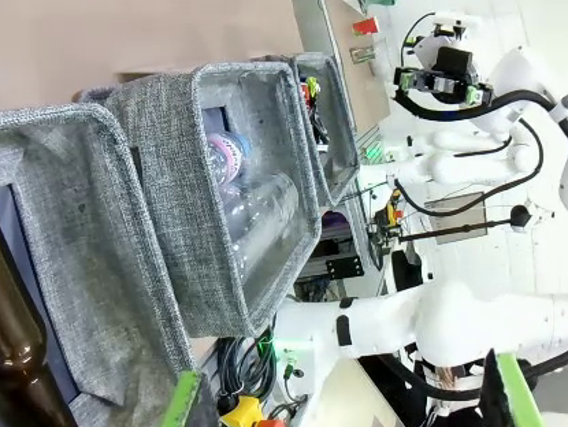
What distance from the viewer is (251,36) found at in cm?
76.7

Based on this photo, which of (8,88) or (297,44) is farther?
(297,44)

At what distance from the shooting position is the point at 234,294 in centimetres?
38.0

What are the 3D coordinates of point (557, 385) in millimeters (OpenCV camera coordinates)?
(2329, 1408, 3575)

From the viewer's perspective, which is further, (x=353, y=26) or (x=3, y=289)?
(x=353, y=26)

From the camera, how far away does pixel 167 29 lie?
528 mm

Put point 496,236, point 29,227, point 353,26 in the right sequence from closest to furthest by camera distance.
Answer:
point 29,227 → point 353,26 → point 496,236

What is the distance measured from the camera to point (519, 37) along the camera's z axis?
9.999 ft

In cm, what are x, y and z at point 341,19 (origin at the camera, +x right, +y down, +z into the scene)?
(22.5, -74.7, 181.2)

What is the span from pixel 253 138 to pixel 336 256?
5.062ft

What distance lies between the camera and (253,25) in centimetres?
79.3

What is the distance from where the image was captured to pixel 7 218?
28.7cm

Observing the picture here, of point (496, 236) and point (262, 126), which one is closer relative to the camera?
point (262, 126)

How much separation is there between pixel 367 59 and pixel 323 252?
0.942 m

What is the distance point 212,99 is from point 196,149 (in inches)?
8.99

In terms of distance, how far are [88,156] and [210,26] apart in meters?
0.397

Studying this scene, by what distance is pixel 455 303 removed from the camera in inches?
31.06

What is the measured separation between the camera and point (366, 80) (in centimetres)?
228.8

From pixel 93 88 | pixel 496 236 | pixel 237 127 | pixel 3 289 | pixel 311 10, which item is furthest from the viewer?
pixel 496 236

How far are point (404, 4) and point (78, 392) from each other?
346.2 centimetres

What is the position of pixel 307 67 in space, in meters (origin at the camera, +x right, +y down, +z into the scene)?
(0.043, -0.261, 0.864)

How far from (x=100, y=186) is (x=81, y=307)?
0.090 m

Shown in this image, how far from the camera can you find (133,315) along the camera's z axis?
13.29 inches
